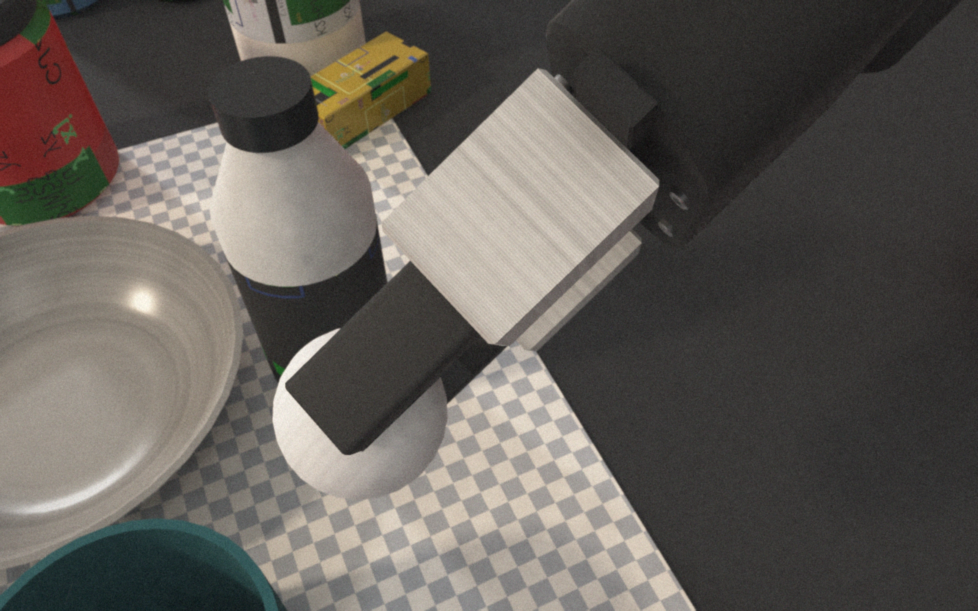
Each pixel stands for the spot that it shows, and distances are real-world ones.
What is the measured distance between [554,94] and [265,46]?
348 millimetres

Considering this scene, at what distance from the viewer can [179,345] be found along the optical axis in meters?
0.346

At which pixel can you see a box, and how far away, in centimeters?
(370,87), 43.0 centimeters

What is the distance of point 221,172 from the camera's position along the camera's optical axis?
251 mm

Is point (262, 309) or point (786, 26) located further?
point (262, 309)

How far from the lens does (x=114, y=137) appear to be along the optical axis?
17.79 inches

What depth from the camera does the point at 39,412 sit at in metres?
0.330

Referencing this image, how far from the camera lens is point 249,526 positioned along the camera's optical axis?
0.302 metres

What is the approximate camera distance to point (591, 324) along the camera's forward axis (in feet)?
1.195

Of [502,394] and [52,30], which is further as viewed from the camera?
[52,30]

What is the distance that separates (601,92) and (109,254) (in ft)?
0.994

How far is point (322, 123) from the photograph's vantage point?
418mm

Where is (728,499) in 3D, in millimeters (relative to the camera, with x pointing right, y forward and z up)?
(95, 310, -76)

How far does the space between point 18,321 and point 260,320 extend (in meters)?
0.147

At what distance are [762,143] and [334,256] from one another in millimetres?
156

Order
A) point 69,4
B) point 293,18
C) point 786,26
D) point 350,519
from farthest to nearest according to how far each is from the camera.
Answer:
1. point 69,4
2. point 293,18
3. point 350,519
4. point 786,26

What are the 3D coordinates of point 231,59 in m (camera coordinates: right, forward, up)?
(-0.164, 0.499, 0.157)

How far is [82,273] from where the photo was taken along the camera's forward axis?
36.1 centimetres
